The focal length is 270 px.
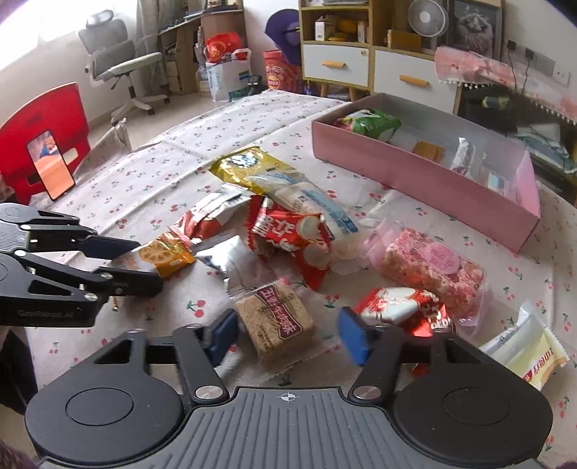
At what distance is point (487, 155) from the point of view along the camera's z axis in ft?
0.990

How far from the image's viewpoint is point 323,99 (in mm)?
477

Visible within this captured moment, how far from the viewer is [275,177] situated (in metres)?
0.231

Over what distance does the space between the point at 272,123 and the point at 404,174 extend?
0.238 meters

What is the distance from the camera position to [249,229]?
0.189m

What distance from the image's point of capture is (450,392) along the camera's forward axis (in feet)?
0.165

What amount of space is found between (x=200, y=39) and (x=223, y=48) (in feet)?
0.955

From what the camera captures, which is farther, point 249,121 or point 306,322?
point 249,121

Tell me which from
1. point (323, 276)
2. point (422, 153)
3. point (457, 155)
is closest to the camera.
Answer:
point (323, 276)

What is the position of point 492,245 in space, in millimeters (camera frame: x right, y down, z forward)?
(187, -3, 198)

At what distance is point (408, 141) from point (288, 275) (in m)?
0.276

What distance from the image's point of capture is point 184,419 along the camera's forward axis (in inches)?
1.83

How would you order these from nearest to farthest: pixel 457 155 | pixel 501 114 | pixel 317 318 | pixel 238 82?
pixel 317 318 < pixel 457 155 < pixel 501 114 < pixel 238 82

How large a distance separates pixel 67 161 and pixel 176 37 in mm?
2066

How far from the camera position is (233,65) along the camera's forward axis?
1440 mm

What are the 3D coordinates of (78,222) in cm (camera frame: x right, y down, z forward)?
(-17.9, -2.3, 17.7)

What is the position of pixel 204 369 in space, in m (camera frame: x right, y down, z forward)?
(-0.023, 0.033, 0.066)

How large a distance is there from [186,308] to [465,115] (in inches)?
42.84

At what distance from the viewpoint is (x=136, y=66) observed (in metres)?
1.459

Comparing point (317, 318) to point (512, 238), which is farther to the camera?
point (512, 238)

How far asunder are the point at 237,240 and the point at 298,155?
16.9 centimetres

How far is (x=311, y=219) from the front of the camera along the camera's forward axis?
0.175 metres

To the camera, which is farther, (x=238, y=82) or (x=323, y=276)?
(x=238, y=82)
